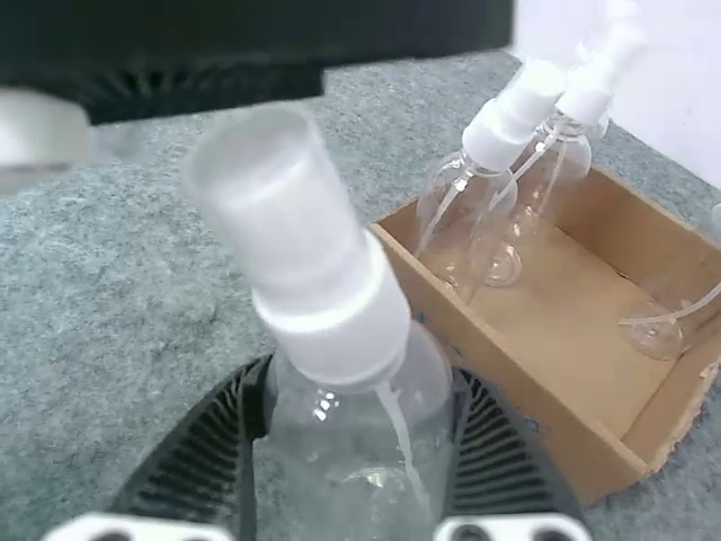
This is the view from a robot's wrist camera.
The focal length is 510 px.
**What's the range from the camera to pixel (286,162)? In cm, please. Number only.**
6.6

**Depth estimate for pixel (594,88), please. In cm, please. Number only.**
21.7

**Camera-wise, pixel (592,17) or pixel (517,278), which is closer?**
pixel (517,278)

**How far away from the viewer does pixel (633,301) sit? In cm, please. Number only.**
32.1

**How far off is pixel (402,391) from whoever took this picture? In cm, please. Number only.**
10.3

